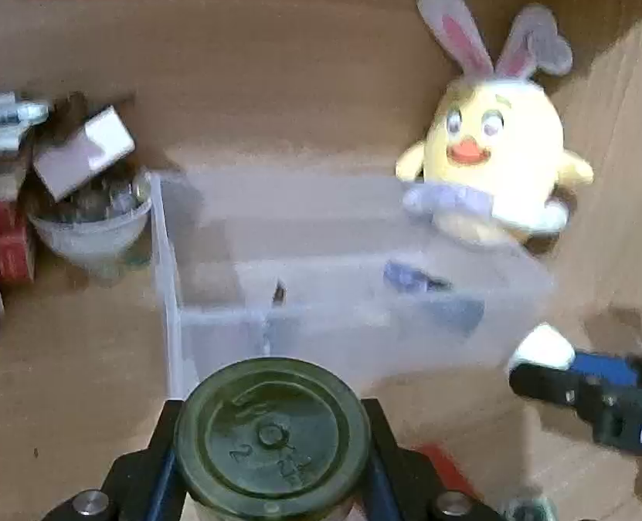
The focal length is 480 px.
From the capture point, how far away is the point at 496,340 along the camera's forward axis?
0.32m

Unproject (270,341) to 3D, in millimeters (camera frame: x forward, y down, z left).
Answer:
(240, 41, 26)

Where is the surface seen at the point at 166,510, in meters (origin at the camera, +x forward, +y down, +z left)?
(0.076, 0.046, 0.028)

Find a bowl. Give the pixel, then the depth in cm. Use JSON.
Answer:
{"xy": [93, 235], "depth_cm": 31.1}

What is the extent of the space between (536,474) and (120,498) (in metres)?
0.27

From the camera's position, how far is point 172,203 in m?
0.34

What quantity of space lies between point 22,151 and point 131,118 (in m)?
0.12

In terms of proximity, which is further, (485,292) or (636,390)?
(485,292)

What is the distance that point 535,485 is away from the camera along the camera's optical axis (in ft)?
0.81

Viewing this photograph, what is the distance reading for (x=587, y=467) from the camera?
26.2 centimetres

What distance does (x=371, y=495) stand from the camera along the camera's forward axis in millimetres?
89

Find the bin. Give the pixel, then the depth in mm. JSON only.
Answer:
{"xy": [352, 328], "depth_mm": 257}

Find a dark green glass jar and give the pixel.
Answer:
(273, 459)

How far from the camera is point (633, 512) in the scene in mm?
231

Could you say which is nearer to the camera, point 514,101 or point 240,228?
point 240,228

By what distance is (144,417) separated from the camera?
0.24 metres

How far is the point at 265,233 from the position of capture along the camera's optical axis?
388 millimetres

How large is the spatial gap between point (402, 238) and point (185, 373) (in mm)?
268

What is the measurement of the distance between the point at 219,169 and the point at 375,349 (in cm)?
25.4

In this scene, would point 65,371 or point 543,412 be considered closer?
point 65,371
